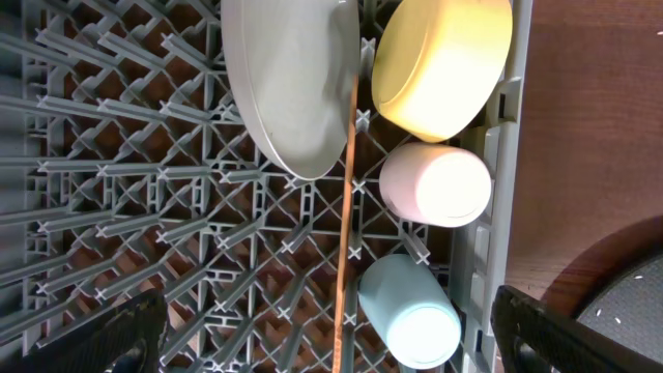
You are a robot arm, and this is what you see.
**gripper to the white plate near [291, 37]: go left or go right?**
left

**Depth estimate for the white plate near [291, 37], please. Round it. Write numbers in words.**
twenty-three centimetres

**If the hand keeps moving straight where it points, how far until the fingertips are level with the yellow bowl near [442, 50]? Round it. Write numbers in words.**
fifteen centimetres

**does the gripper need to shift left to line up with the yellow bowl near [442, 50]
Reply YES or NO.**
NO

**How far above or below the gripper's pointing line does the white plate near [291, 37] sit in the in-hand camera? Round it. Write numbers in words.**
six centimetres up

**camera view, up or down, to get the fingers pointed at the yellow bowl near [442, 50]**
up

